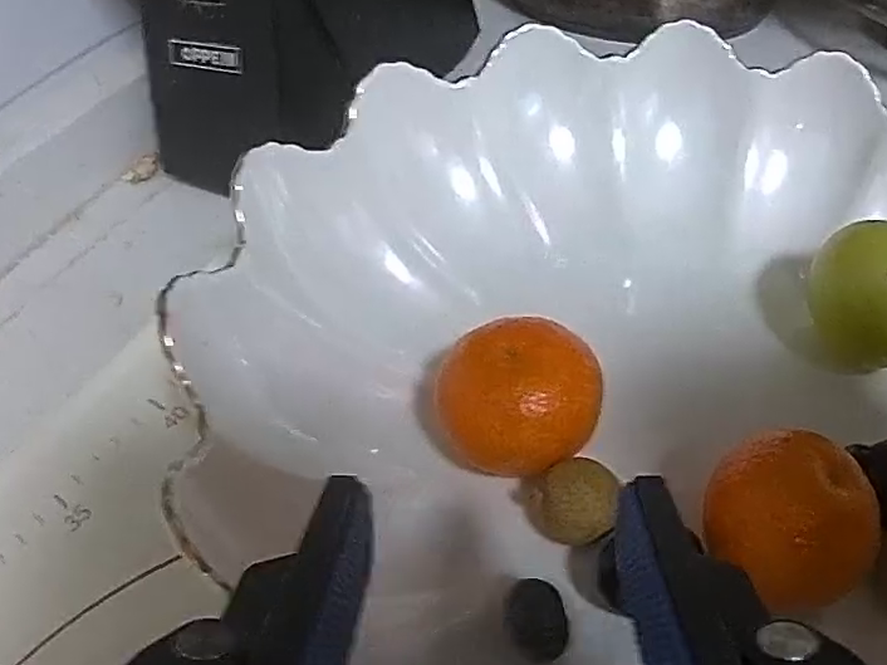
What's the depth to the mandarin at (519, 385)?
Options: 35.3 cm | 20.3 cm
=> 20.3 cm
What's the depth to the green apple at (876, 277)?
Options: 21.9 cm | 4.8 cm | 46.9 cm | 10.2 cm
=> 21.9 cm
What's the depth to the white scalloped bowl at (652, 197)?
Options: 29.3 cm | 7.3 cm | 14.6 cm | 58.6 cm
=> 29.3 cm
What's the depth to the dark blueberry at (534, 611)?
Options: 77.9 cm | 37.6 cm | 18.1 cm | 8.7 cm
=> 18.1 cm
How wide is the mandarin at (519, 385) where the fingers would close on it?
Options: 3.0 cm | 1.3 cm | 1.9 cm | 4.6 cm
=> 4.6 cm
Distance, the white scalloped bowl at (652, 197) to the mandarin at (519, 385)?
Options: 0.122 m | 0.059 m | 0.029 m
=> 0.122 m
